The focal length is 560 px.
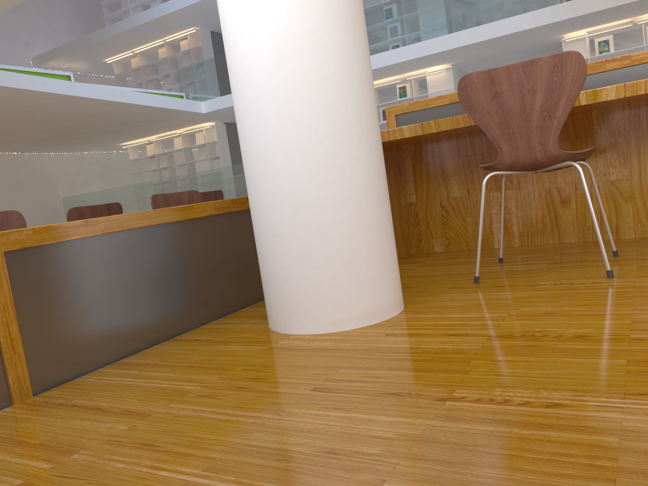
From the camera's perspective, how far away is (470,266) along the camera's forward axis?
7.42 ft

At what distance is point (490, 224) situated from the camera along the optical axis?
2.65 m

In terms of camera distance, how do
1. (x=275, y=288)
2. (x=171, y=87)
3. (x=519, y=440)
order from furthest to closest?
1. (x=171, y=87)
2. (x=275, y=288)
3. (x=519, y=440)

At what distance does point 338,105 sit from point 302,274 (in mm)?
472

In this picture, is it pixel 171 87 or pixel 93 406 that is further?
pixel 171 87

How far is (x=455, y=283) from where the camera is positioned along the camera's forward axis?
77.6 inches

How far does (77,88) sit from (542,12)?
6.91 meters

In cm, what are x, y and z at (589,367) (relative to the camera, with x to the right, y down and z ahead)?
(49, 23, 104)

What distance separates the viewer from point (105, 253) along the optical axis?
5.25 ft

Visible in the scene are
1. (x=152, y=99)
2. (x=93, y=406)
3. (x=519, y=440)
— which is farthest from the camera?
(x=152, y=99)

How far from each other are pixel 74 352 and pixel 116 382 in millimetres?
189

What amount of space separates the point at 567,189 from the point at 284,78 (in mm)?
1529

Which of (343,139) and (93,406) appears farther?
(343,139)

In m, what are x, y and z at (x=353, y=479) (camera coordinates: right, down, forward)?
(0.04, 0.33, 0.77)

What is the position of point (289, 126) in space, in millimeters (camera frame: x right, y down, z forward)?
(-93, -312, 1510)

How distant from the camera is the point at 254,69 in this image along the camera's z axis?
153cm

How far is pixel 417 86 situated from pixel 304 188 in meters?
9.20

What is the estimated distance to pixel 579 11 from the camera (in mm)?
7414

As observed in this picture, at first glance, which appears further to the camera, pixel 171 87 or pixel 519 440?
pixel 171 87

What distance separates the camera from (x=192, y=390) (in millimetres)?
1249

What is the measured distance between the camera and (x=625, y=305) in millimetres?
1406

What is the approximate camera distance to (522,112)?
1765mm

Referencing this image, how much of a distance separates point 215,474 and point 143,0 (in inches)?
541
